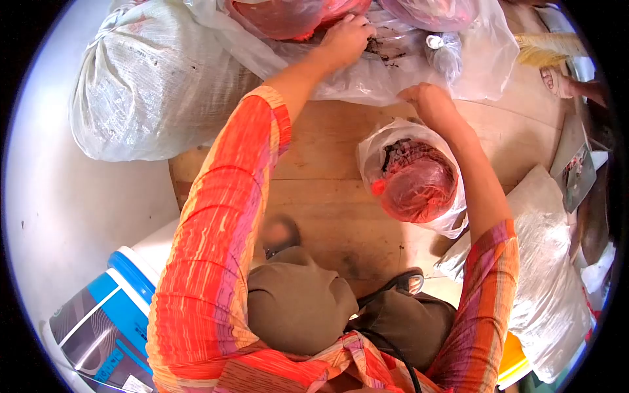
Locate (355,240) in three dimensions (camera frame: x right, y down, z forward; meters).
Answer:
(0.113, 0.118, 0.538)

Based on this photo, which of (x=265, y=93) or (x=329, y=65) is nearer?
(x=265, y=93)

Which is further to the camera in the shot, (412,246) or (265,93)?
(412,246)

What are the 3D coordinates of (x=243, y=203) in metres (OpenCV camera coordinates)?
(-0.063, 0.005, 0.171)

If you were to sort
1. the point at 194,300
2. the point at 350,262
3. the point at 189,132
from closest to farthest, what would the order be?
1. the point at 194,300
2. the point at 189,132
3. the point at 350,262

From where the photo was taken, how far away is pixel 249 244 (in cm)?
17.4

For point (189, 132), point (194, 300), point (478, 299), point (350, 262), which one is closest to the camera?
point (194, 300)

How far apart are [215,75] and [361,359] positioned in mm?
431

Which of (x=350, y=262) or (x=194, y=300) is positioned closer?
(x=194, y=300)

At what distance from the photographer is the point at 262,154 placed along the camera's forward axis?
0.652 feet

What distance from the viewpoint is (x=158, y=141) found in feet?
0.693

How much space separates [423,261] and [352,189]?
31.5 cm

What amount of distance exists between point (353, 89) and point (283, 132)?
0.201 metres

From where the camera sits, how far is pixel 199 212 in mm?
152

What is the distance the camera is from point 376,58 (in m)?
0.340

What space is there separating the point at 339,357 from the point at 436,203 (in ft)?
0.848

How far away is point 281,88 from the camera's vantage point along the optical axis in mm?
259

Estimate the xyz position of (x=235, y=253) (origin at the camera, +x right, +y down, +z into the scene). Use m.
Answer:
(-0.066, 0.047, 0.155)

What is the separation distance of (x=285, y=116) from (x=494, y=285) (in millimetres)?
329

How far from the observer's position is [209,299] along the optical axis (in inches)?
4.76

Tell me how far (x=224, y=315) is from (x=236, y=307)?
0.018 metres

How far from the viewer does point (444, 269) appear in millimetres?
447

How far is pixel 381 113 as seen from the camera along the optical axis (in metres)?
0.412
